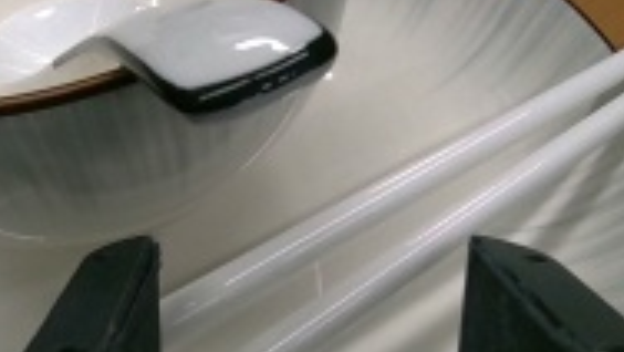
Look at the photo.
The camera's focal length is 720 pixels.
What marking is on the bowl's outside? It has faint grey streaks on a pale surface.
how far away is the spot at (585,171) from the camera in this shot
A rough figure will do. about 152 mm
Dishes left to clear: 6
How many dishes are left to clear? 6 dishes
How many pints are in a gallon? 8 pints
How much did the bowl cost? I can't tell the bowl's price from a photo.
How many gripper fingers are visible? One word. Two
